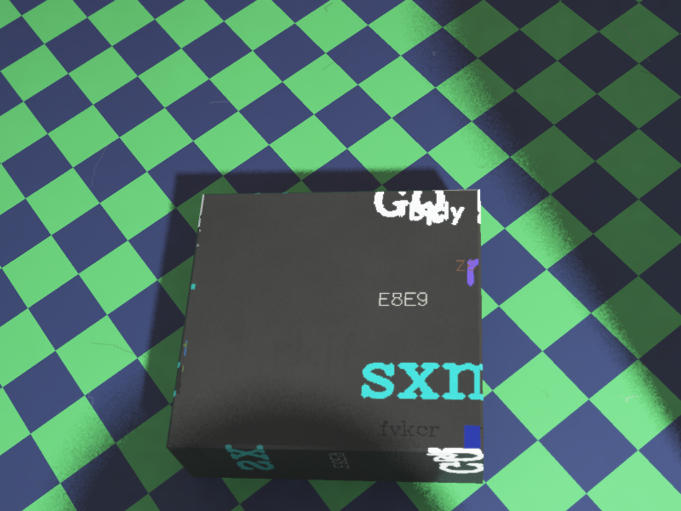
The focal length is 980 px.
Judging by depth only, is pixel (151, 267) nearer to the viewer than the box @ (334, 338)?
no
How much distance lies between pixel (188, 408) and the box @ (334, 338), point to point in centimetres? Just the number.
4.3
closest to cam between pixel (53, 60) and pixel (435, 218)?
pixel (435, 218)
